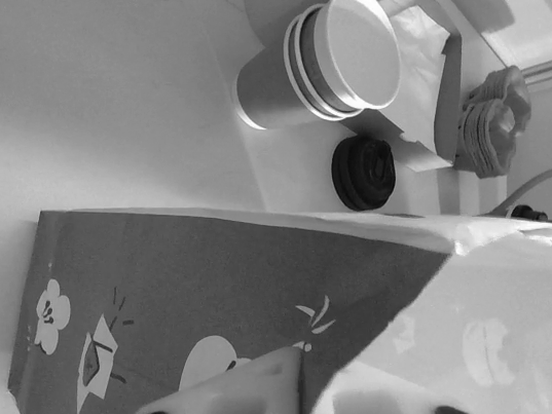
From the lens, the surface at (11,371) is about 24.3 centimetres away.
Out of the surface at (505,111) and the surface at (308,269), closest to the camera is the surface at (308,269).
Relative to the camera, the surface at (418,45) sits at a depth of 55.5 centimetres.
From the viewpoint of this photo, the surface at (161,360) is 13.0 centimetres away.
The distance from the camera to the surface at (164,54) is 33.7 centimetres.
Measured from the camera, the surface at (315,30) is 27.8 centimetres away.
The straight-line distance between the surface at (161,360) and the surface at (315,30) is 23.4 centimetres.
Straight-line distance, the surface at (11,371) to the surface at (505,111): 68.4 centimetres.
